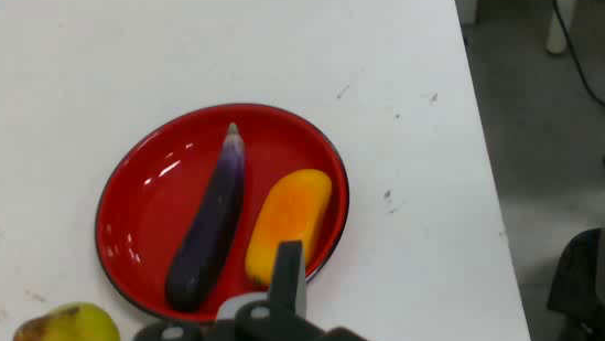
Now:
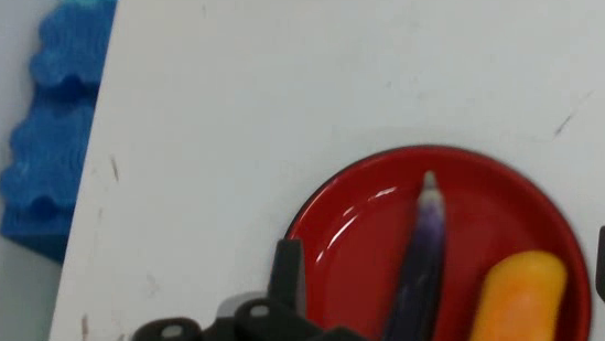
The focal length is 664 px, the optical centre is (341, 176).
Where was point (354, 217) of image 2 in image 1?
[173, 164]
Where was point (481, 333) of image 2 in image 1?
[261, 226]
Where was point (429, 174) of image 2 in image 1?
[232, 124]
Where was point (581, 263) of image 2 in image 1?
[341, 174]
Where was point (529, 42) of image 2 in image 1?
[320, 37]
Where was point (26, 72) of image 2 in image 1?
out of view
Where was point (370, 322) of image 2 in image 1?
[181, 240]
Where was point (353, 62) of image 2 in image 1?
[182, 57]
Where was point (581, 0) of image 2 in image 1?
[360, 8]
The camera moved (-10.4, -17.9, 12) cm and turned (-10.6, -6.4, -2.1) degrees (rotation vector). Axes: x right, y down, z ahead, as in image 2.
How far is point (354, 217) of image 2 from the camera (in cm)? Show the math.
Match in image 1: (173, 164)
Lens distortion: small
With the camera's turn undone = (173, 164) rotated by (10.6, 6.4, 2.1) degrees = (250, 36)
Disparity in y = 36 - 217 = -181 px
Pixels from centre = 36 - 176 = -140 px
Depth = (focal length · move down - pixels from centre · move ahead) / disparity = (664 · (-17.9) - (-140) · 12) / (-181) = (-11885.6 - (-1680)) / (-181) = -10205.6 / (-181) = 56.4 cm
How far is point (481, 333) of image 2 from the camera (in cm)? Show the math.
Match in image 1: (261, 226)
Lens distortion: small
With the camera's turn undone = (261, 226) rotated by (10.6, 6.4, 2.1) degrees = (336, 101)
Disparity in y = 101 - 333 = -232 px
Pixels from centre = 101 - 176 = -75 px
Depth = (focal length · move down - pixels from centre · move ahead) / disparity = (664 · (-17.9) - (-75) · 12) / (-232) = (-11885.6 - (-900)) / (-232) = -10985.6 / (-232) = 47.4 cm
